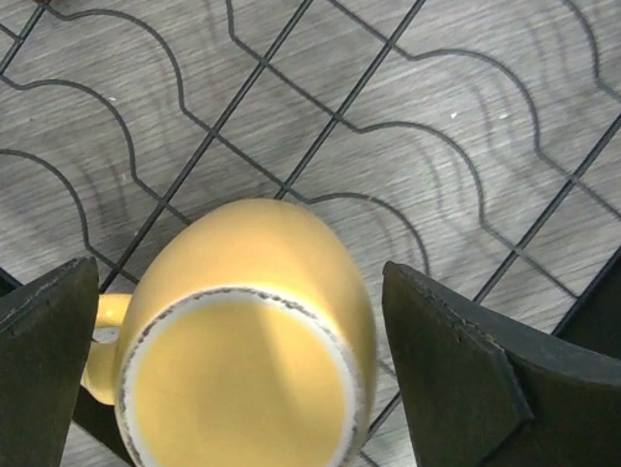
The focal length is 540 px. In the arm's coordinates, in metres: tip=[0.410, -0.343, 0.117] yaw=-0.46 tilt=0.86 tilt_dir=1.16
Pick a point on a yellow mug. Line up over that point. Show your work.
Yellow mug: at (234, 372)
Spot straight below the gripper: (238, 273)
Offset right in the picture ≈ 0.001 m
Offset up in the picture ≈ -0.020 m
Picture right, in the arm's axes = (cos(yaw), sin(yaw)) = (cos(-0.46), sin(-0.46)) = (0.896, -0.444)
Picture up, in the arm's axes = (-sin(yaw), cos(yaw)) = (0.444, 0.896)
Move = offset right × picture right + offset up × picture up = 0.001 × (0.896, -0.444) + (-0.020) × (0.444, 0.896) = (-0.008, -0.018) m
New position = tip + move = (0.410, -0.343) + (-0.008, -0.018) = (0.402, -0.361) m
Distance to move = √((-0.008)² + (-0.018)²) = 0.01970 m
Lined up before the move (within 0.02 m)? 0.01970 < 0.02, so yes
